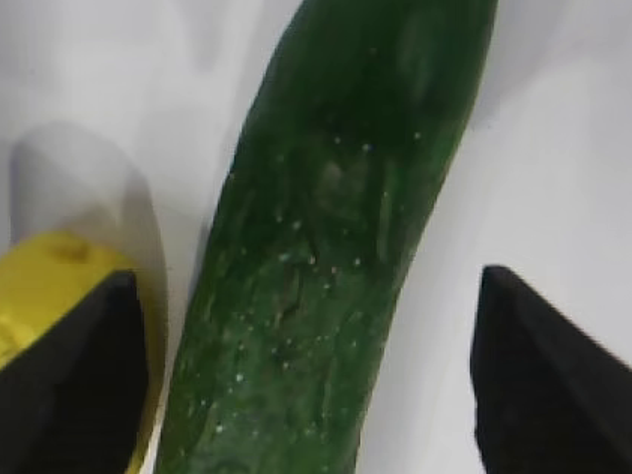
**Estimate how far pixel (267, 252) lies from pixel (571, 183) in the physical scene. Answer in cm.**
Looks like 7.2 cm.

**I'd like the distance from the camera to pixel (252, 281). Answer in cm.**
Around 13.7 cm.

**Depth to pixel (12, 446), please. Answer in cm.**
That's 7.3 cm.

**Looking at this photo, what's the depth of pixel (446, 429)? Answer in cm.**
Pixel (446, 429) sits about 18.9 cm away.

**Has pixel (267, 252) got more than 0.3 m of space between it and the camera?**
No.

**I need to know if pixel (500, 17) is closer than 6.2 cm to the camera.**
No.

